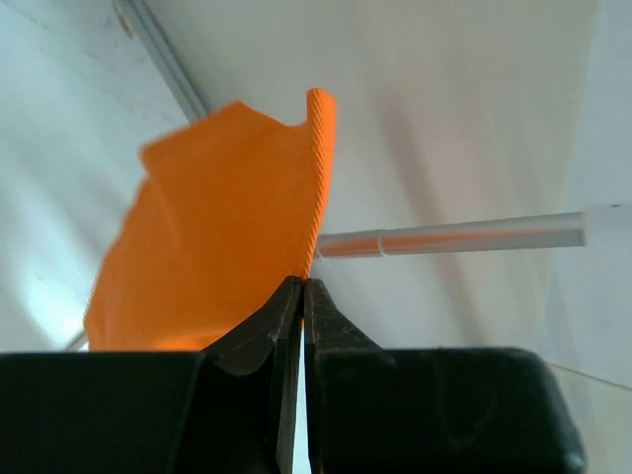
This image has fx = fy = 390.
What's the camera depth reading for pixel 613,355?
Around 476 mm.

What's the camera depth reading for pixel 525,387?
Around 32 mm.

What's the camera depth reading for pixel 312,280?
Around 139 mm.

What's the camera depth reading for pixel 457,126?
Around 414 mm.

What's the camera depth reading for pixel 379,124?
Around 458 mm.

